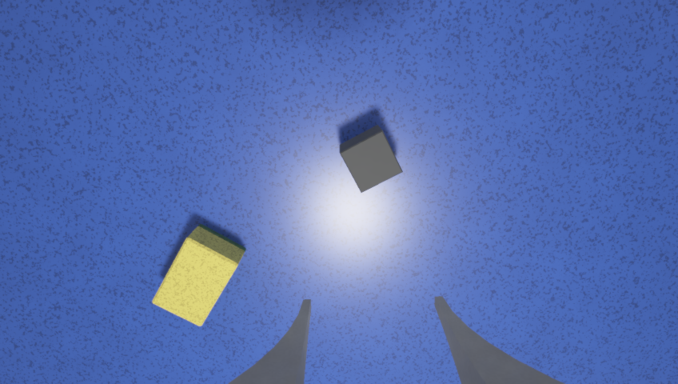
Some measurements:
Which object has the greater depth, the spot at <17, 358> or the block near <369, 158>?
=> The spot at <17, 358> sits farther back.
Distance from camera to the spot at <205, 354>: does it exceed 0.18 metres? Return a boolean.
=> True
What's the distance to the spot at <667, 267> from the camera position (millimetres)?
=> 412 millimetres from the camera.
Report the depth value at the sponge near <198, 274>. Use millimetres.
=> 371 millimetres, roughly.
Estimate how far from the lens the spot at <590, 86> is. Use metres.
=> The depth is 0.356 metres.
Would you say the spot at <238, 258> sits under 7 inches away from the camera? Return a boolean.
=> False
